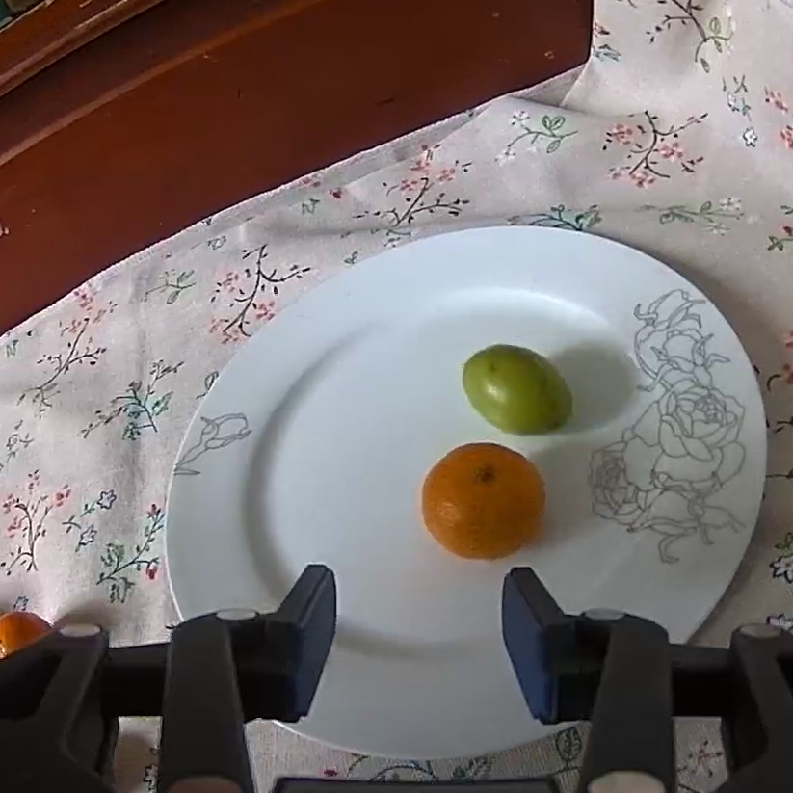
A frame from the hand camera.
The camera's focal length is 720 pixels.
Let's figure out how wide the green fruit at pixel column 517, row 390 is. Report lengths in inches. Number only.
1.3

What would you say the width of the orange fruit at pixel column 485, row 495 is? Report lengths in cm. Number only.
3.5

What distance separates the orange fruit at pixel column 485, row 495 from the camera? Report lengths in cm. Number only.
19.6

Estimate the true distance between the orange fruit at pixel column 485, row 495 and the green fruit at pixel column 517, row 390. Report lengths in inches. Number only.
1.7

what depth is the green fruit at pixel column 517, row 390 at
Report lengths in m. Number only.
0.225

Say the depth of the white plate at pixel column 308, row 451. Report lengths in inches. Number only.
10.2

